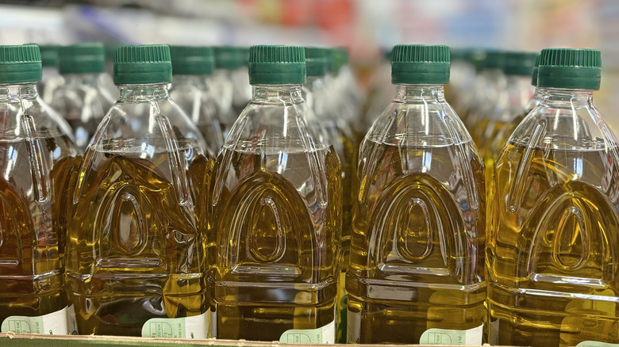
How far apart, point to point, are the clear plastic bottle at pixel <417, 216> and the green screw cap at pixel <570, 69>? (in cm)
roughly 12.0 centimetres
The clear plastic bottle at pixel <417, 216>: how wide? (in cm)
roughly 7.6 centimetres
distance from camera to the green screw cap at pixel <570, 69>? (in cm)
roughly 52.7 centimetres
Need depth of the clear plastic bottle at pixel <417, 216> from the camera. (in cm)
roughly 56.3 centimetres
